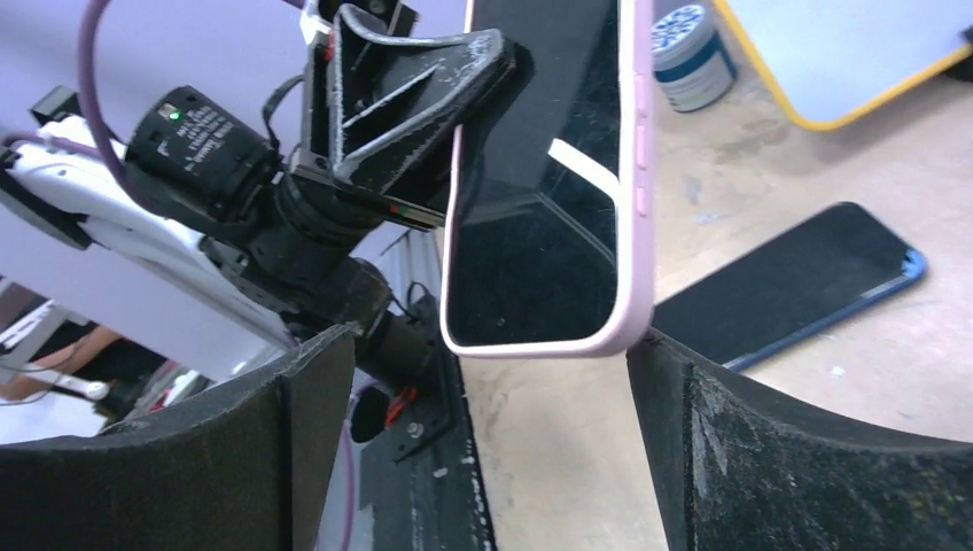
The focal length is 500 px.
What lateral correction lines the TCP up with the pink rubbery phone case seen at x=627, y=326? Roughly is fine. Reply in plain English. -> Lining my fingers up with the pink rubbery phone case seen at x=627, y=326 takes a sideways move of 3 centimeters right.
